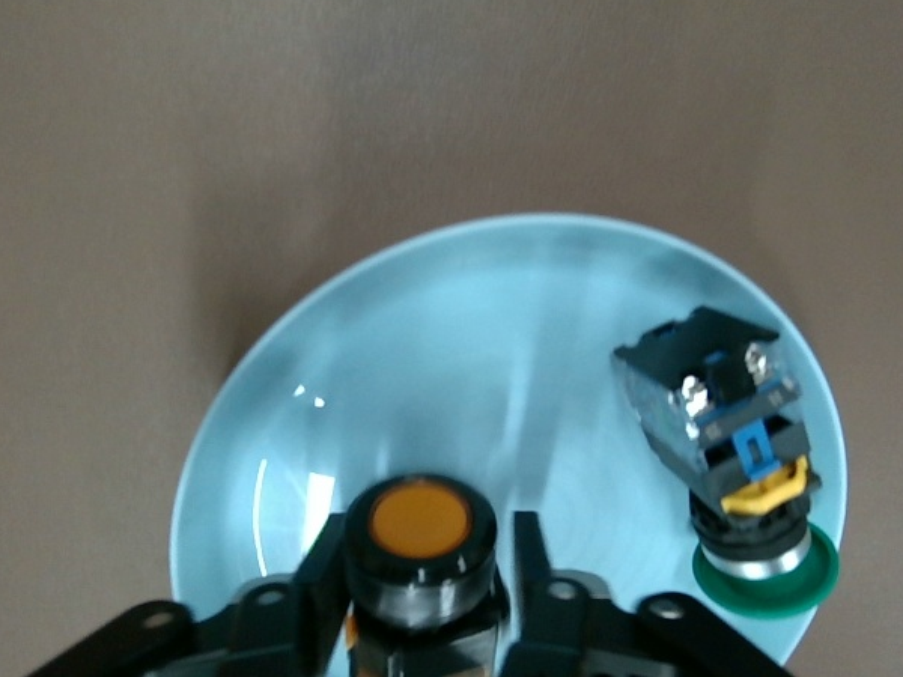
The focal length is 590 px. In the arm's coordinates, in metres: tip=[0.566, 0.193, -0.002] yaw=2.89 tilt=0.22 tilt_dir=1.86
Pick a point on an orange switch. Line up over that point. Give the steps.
Orange switch: at (419, 525)
Where the gripper would land: (434, 544)
Error right in the picture ≈ -0.004 m
Error up in the picture ≈ 0.025 m
Picture right, in the arm's axes = (cos(yaw), sin(yaw)) = (cos(2.89), sin(2.89)) = (-0.969, 0.249)
Picture up, in the arm's axes = (-sin(yaw), cos(yaw)) = (-0.249, -0.969)
Move = error right * picture right + error up * picture up = -0.004 * (-0.969, 0.249) + 0.025 * (-0.249, -0.969) = (-0.002, -0.025) m
New position = tip + move = (0.566, 0.193) + (-0.002, -0.025) = (0.564, 0.168) m
Length of the move = sqrt((-0.002)^2 + (-0.025)^2) = 0.025 m
Already lined up (within 0.02 m)? 0.025 >= 0.02, so no
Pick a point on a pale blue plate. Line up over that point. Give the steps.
Pale blue plate: at (438, 334)
Where the gripper would land: (434, 544)
Error right in the picture ≈ 0.003 m
Error up in the picture ≈ 0.060 m
Picture right, in the arm's axes = (cos(yaw), sin(yaw)) = (cos(2.89), sin(2.89)) = (-0.969, 0.249)
Picture up, in the arm's axes = (-sin(yaw), cos(yaw)) = (-0.249, -0.969)
Move = error right * picture right + error up * picture up = 0.003 * (-0.969, 0.249) + 0.060 * (-0.249, -0.969) = (-0.018, -0.057) m
New position = tip + move = (0.566, 0.193) + (-0.018, -0.057) = (0.548, 0.136) m
Length of the move = sqrt((-0.018)^2 + (-0.057)^2) = 0.060 m
Already lined up (within 0.02 m)? 0.060 >= 0.02, so no
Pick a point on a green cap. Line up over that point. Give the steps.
Green cap: at (799, 584)
Where the gripper would land: (434, 544)
Error right in the picture ≈ 0.094 m
Error up in the picture ≈ -0.004 m
Picture right, in the arm's axes = (cos(yaw), sin(yaw)) = (cos(2.89), sin(2.89)) = (-0.969, 0.249)
Picture up, in the arm's axes = (-sin(yaw), cos(yaw)) = (-0.249, -0.969)
Move = error right * picture right + error up * picture up = 0.094 * (-0.969, 0.249) + (-0.004) * (-0.249, -0.969) = (-0.090, 0.027) m
New position = tip + move = (0.566, 0.193) + (-0.090, 0.027) = (0.476, 0.220) m
Length of the move = sqrt((-0.090)^2 + 0.027^2) = 0.094 m
Already lined up (within 0.02 m)? 0.094 >= 0.02, so no
